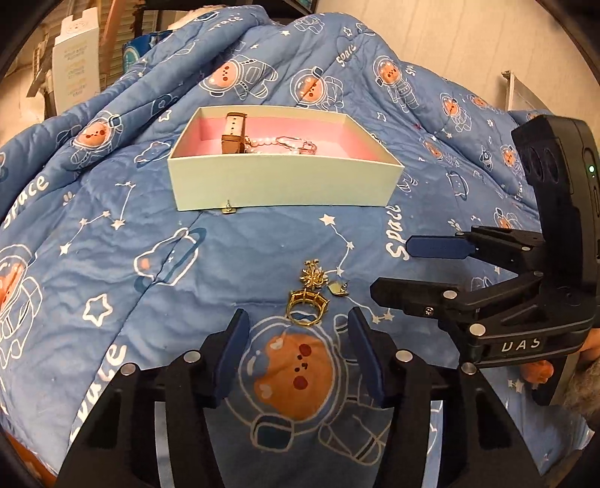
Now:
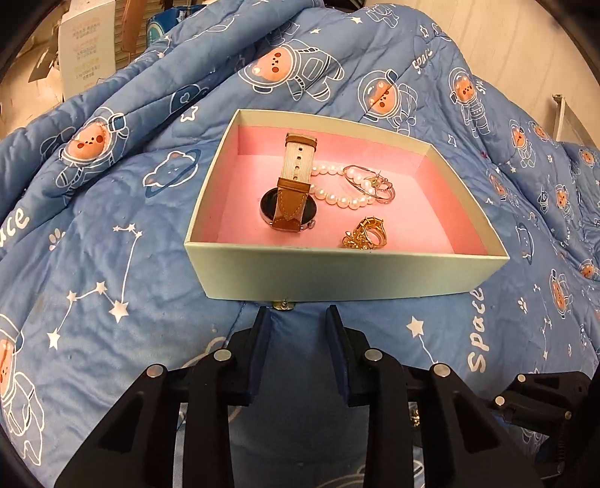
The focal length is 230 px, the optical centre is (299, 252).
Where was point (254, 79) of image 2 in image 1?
[210, 87]
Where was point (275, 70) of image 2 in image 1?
[225, 79]
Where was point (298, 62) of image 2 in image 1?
[241, 71]
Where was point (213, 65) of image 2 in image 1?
[181, 79]
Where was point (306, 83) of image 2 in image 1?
[249, 86]
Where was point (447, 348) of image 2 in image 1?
[361, 237]
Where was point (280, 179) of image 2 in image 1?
[223, 136]
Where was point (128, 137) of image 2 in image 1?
[122, 132]
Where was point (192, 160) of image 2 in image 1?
[168, 146]
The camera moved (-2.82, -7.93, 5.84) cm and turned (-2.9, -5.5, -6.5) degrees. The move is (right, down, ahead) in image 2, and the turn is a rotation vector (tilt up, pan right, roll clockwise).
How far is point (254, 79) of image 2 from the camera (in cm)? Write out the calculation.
In image 1: (210, 87)
Lens distortion: too large to triangulate
Estimated depth ≈ 18.3 cm
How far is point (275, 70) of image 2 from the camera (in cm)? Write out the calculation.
In image 1: (225, 79)
Lens distortion: too large to triangulate
Estimated depth ≈ 18.1 cm
